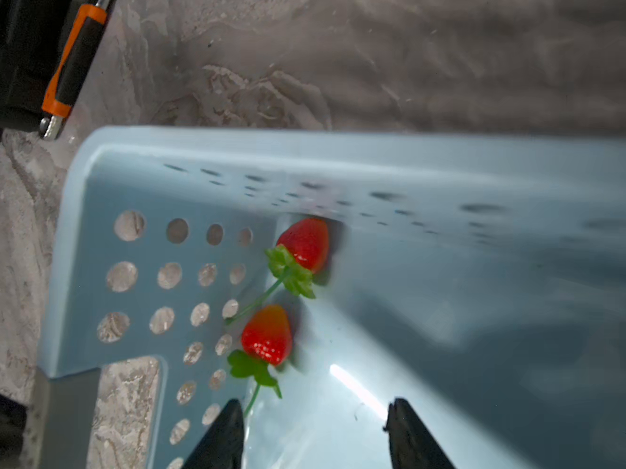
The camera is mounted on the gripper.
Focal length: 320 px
From the fingertips, the distance to the red berry @ (267,341) comes to 1.8in.
The sideways and vertical offset from the gripper's axis to the blue basket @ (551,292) is 2.8in right and 1.2in up.
The approach-axis offset between the TCP and the blue basket is 0.8in.
